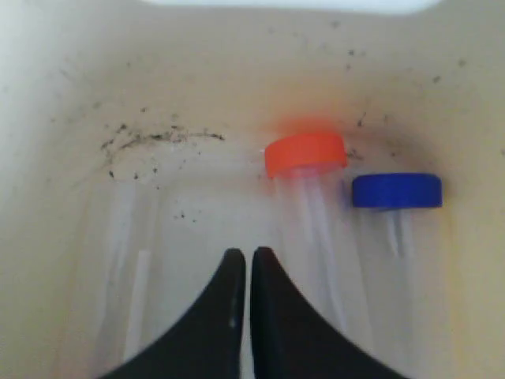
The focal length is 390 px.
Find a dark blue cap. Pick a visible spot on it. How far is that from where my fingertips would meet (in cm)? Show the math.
Where the fingertips would meet: pixel (250, 276), depth ≈ 12.0 cm
Dark blue cap: pixel (397, 189), depth ≈ 15.7 cm
Forward = object depth - fingertip depth = 15.7 - 12.0 = 3.7 cm
Right of the fingertips ≈ 5.9 cm
Down from the fingertips ≈ -2.5 cm
Total distance = sqrt(forward^2 + right^2 + down^2) = sqrt(3.7^2 + 5.9^2 + (-2.5)^2) = 7.4 cm
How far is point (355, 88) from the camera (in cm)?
14.2
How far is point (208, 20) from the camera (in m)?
0.114
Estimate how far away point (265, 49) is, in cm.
12.5
